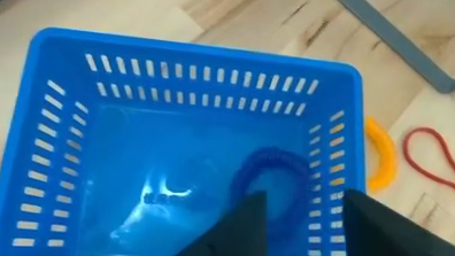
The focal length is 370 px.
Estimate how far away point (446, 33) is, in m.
0.278
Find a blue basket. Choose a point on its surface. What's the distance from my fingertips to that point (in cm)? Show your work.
Where the fingertips would meet: pixel (309, 206), depth ~ 11.0 cm
Blue basket: pixel (55, 80), depth ~ 17.0 cm
Ahead = object depth - fingertip depth = 17.0 - 11.0 = 6.0 cm
Right of the fingertips ~ -11.1 cm
Down from the fingertips ~ -4.7 cm
Total distance = sqrt(ahead**2 + right**2 + down**2) = sqrt(6.0**2 + (-11.1)**2 + (-4.7)**2) = 13.5 cm
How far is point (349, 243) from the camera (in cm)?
9.8
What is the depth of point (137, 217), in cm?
20.1
